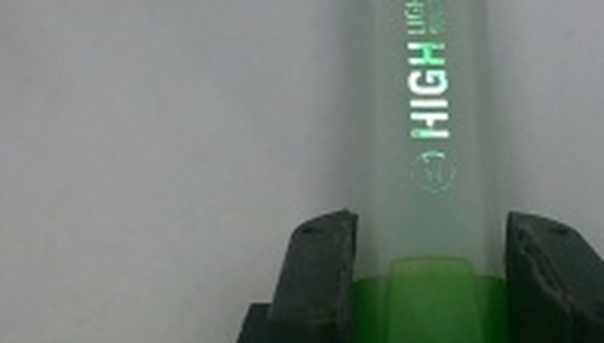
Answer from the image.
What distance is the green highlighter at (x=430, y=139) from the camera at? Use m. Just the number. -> 0.093
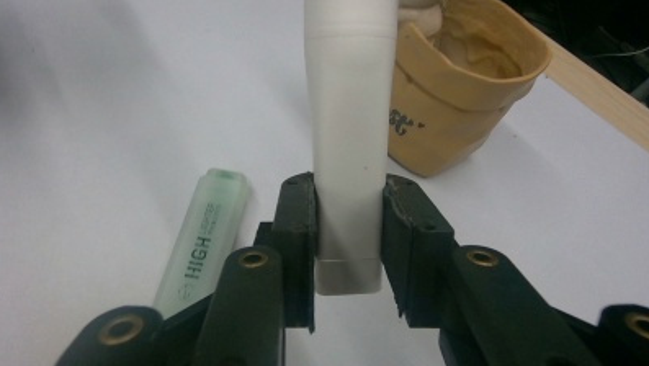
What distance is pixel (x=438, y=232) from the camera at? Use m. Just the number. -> 0.074
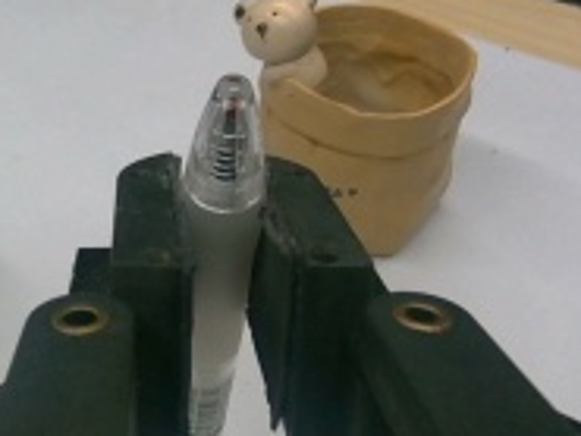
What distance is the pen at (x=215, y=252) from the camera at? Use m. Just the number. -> 0.092
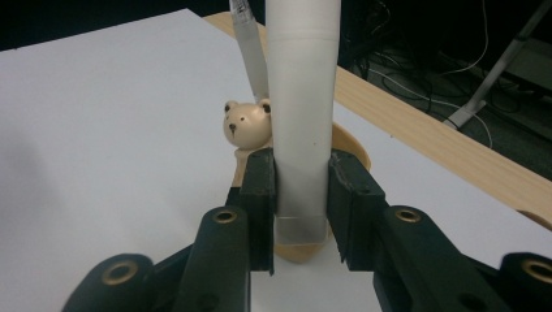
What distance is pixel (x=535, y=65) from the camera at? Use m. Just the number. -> 1.205
